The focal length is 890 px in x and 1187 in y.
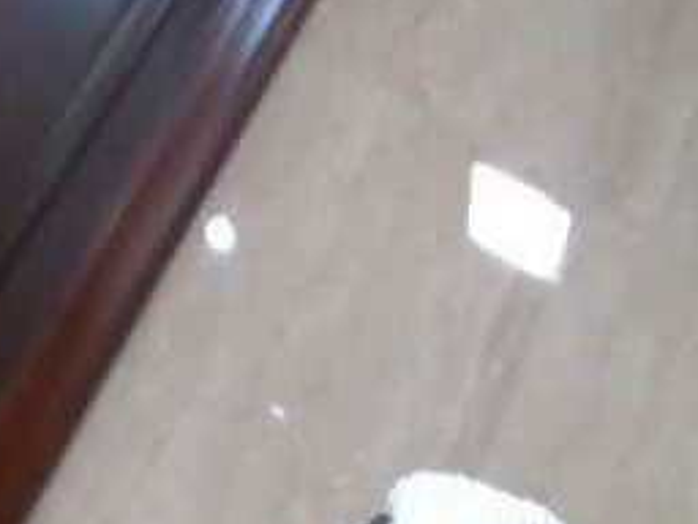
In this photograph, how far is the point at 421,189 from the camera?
646mm

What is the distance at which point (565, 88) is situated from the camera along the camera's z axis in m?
0.67

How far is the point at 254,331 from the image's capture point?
2.010 ft

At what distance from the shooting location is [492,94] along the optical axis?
0.67m

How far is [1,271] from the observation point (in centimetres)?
75.4

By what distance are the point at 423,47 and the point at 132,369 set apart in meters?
0.29

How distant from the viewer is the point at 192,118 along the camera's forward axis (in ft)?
2.19

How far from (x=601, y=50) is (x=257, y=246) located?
28.7 centimetres

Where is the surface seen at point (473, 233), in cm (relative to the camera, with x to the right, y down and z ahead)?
(8.9, -1.6, 63.0)

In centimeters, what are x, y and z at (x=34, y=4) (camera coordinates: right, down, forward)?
(-30.5, -18.8, 86.1)

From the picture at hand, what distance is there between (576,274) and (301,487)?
218mm

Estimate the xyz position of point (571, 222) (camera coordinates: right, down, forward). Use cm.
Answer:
(15.8, -2.1, 62.8)

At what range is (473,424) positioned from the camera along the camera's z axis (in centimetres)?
57.7

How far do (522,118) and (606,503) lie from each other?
0.741 feet

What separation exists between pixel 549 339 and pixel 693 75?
20.5 cm

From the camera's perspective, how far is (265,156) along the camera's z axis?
0.67m

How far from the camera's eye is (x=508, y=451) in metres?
0.57

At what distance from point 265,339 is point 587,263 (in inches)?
8.92
